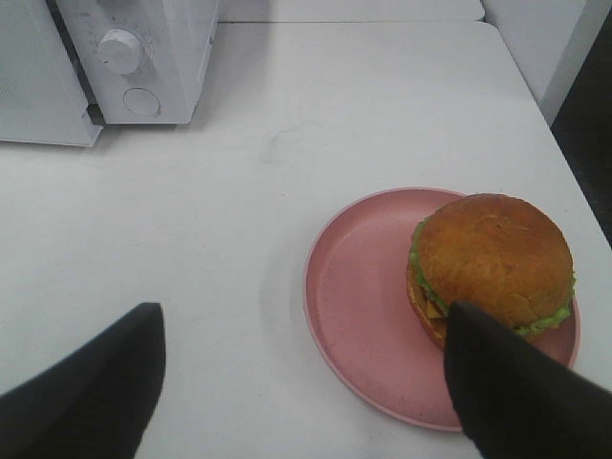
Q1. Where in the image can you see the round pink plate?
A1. (x=359, y=288)

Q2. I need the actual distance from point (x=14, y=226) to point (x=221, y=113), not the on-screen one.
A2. Best guess: 23.8 cm.

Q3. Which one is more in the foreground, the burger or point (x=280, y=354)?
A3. It looks like the burger is nearer.

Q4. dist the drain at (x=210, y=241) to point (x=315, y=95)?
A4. I don't see any drain in this image.

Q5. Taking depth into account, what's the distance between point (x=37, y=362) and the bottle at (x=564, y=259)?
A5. The camera can't see the bottle from here.

